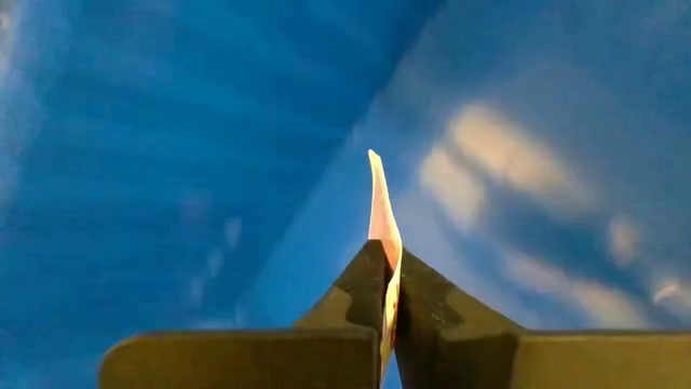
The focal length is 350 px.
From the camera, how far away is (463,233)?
22.5 cm

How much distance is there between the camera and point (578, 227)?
7.62 inches

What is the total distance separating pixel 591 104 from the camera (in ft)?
0.630

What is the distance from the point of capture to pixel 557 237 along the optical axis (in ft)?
0.653

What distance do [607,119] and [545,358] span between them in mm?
203

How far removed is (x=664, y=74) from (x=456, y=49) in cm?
11.0

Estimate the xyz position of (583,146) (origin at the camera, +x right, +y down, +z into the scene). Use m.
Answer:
(0.131, -0.028, 0.195)

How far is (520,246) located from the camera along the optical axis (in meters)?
0.209

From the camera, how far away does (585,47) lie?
19.3 centimetres

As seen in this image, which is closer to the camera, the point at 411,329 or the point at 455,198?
the point at 411,329

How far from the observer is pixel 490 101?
0.713 feet

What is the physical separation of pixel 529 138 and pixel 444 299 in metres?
0.174

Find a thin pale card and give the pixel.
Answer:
(382, 223)

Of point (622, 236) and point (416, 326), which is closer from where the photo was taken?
point (416, 326)

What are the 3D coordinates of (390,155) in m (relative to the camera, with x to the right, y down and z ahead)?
(0.028, -0.029, 0.250)

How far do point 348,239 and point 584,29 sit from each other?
0.198 metres

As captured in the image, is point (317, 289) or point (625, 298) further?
point (317, 289)

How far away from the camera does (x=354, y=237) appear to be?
0.867ft
